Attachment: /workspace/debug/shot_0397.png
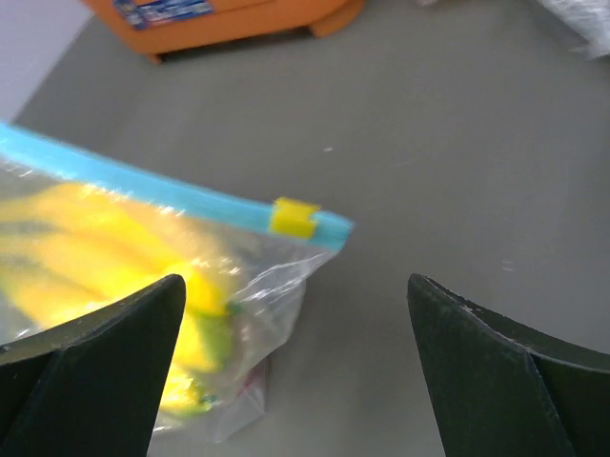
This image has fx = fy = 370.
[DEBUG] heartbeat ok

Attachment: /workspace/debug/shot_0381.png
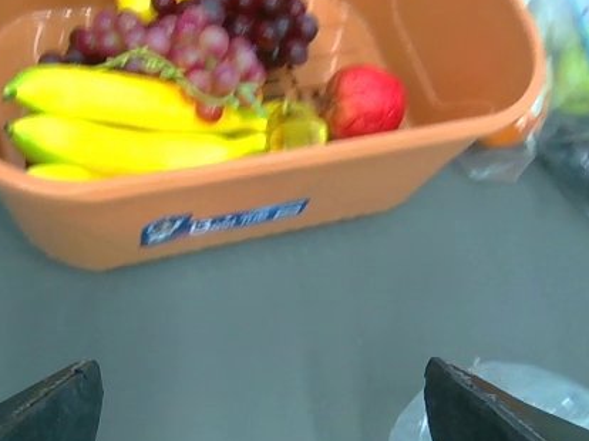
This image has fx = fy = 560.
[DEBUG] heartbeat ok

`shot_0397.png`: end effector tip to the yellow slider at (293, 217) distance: 5.5 centimeters.
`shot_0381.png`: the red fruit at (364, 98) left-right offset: 8.1 centimeters to the right.
